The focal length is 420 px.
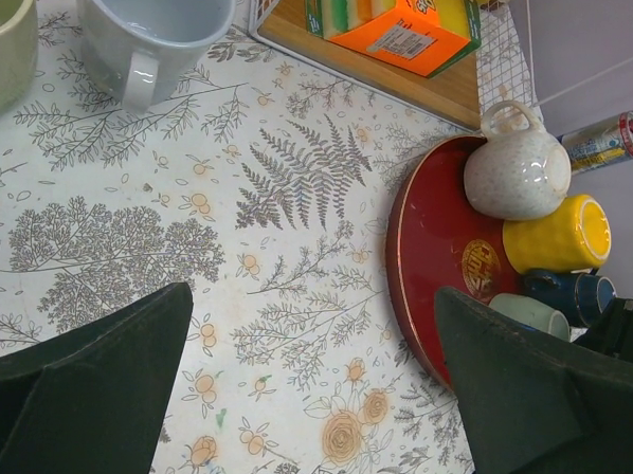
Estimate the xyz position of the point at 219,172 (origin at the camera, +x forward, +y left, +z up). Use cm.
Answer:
(32.2, 7.5, 4.9)

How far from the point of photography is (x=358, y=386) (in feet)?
1.168

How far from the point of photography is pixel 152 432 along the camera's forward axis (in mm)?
116

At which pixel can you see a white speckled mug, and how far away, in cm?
(514, 171), 41.4 cm

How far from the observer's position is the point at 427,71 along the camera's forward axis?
0.444 meters

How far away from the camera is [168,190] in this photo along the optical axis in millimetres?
298

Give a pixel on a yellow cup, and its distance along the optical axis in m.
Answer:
(562, 235), 0.441 m

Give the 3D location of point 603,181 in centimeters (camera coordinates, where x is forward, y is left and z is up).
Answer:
(61.2, -42.7, 8.2)

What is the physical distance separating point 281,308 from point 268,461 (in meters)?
0.113

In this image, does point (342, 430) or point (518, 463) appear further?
point (342, 430)

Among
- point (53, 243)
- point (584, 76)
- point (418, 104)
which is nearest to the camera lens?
point (53, 243)

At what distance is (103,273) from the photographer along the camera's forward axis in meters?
0.266

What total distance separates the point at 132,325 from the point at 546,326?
0.429 m

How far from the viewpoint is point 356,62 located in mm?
404

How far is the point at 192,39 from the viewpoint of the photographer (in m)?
0.265

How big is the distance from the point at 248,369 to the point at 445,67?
0.361 m

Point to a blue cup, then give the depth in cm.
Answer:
[578,293], 44.8 cm

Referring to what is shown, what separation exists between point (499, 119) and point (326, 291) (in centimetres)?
30.5

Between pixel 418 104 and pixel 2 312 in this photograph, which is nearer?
pixel 2 312

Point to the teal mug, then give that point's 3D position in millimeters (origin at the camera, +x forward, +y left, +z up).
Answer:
(527, 313), at (434, -222, -81)

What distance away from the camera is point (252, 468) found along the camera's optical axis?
294 millimetres
